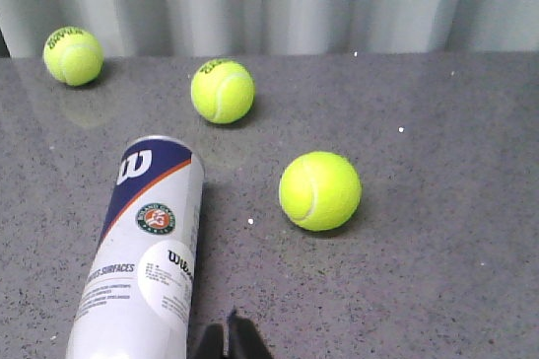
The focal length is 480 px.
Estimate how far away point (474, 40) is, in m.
0.63
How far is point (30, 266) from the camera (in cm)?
41.1
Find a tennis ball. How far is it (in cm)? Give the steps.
Pixel: (320, 186)
Opposite edges: (279, 190), (361, 190)
Apparent size = 361 - 279 = 82 px
Actual size ≈ 6.5 cm
Depth = focal length × actual size / apparent size = 480 × 6.5 / 82 = 38.0 cm
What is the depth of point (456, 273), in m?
0.38
